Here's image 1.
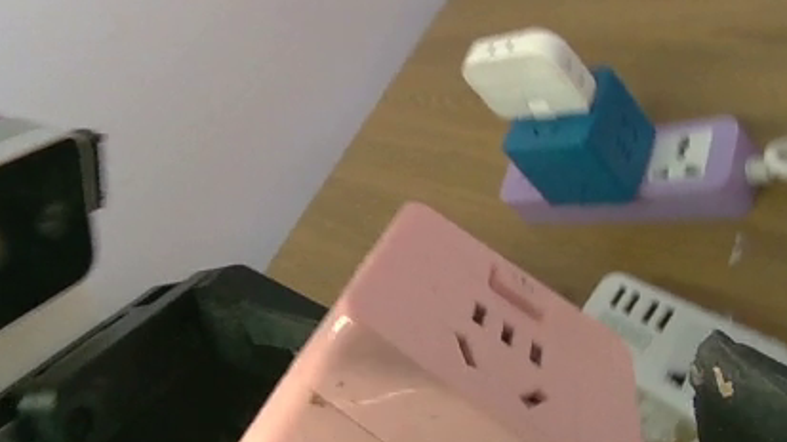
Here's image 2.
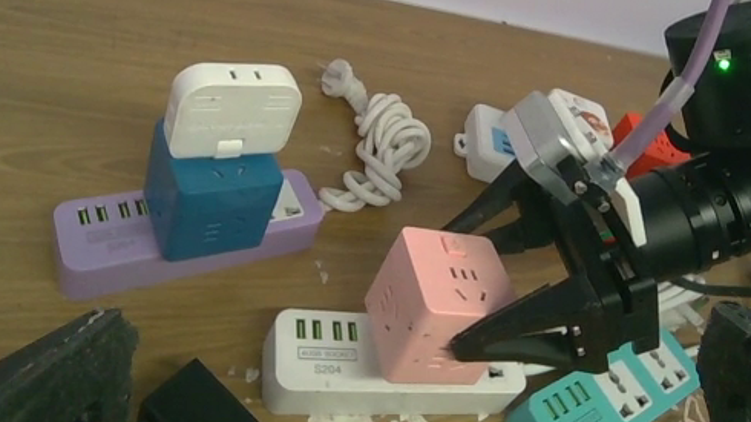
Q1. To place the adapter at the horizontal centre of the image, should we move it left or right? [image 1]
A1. Left

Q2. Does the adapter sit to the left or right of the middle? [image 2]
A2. Left

